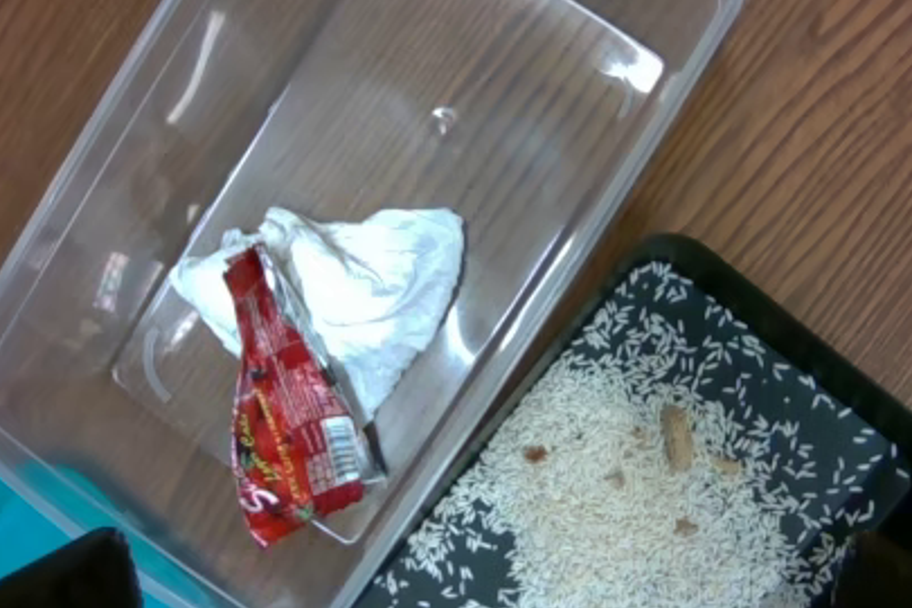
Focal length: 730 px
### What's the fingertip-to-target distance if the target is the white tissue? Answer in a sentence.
The gap between the jaw tips and the white tissue is about 26.2 cm.

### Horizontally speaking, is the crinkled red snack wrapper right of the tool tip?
no

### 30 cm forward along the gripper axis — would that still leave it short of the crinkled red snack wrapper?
no

